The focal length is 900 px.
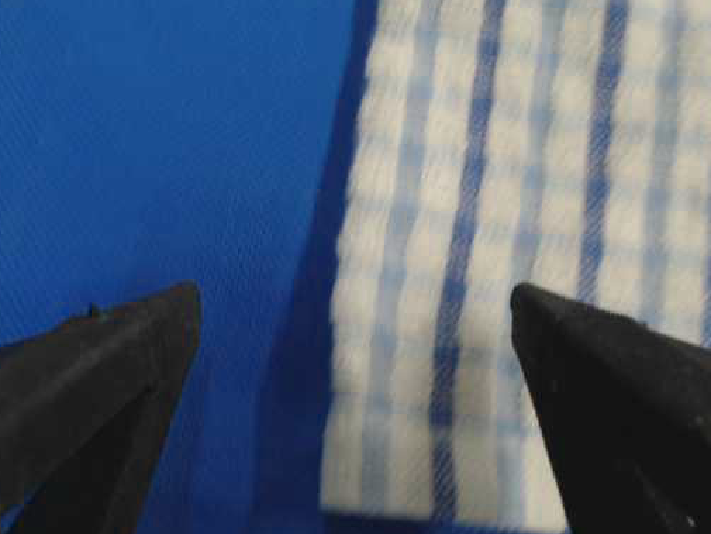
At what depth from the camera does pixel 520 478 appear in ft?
0.565

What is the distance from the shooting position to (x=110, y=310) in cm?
14.2

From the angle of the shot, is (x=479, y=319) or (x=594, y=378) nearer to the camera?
(x=594, y=378)

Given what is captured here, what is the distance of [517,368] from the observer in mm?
176

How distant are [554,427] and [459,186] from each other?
0.191 feet

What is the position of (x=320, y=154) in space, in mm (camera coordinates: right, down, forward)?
(-7, -23, 180)

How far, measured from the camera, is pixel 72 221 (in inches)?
6.75

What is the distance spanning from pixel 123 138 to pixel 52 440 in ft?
0.279

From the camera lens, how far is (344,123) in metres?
0.181

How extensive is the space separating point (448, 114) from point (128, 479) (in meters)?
0.096

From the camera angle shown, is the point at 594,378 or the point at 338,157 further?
the point at 338,157

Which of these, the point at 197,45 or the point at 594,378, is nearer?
the point at 594,378

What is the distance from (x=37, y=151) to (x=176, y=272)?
36mm

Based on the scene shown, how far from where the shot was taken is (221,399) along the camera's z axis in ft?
0.554

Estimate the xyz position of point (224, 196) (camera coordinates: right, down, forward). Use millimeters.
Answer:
(-26, -14, 176)

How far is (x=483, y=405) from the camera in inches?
6.85

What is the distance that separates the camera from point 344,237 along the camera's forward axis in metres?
0.175

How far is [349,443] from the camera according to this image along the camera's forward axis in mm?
169

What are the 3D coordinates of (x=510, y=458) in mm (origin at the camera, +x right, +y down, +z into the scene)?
(30, 37, 173)

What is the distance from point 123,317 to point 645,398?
7.7 cm

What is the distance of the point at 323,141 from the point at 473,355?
0.171ft
